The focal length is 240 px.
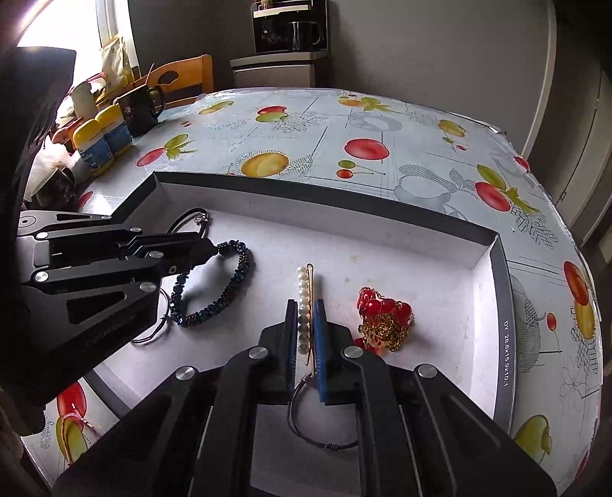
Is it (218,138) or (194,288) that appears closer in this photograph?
(194,288)

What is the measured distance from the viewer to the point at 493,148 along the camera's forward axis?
11.43 inches

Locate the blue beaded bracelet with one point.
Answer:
(218, 290)

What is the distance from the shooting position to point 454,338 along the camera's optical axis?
116 mm

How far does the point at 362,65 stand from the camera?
0.925 meters

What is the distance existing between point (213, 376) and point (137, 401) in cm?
9.1

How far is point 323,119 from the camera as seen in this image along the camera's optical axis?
1.064ft

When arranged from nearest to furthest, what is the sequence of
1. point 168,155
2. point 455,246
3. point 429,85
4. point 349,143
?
point 455,246 < point 349,143 < point 168,155 < point 429,85

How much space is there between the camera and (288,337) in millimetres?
92

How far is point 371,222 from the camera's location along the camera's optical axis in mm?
151

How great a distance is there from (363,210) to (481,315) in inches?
4.19

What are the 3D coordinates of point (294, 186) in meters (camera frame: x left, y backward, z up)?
(0.006, -0.153, 0.043)

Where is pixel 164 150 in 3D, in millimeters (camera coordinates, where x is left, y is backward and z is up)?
(226, -309, 163)

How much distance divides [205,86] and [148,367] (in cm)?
74.3

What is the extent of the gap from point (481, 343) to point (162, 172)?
282mm

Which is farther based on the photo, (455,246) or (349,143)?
(349,143)

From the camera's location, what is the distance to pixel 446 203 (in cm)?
19.5

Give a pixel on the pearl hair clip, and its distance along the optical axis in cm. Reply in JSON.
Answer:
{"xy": [303, 298], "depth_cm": 13.4}

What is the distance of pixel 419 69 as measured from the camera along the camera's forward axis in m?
0.829
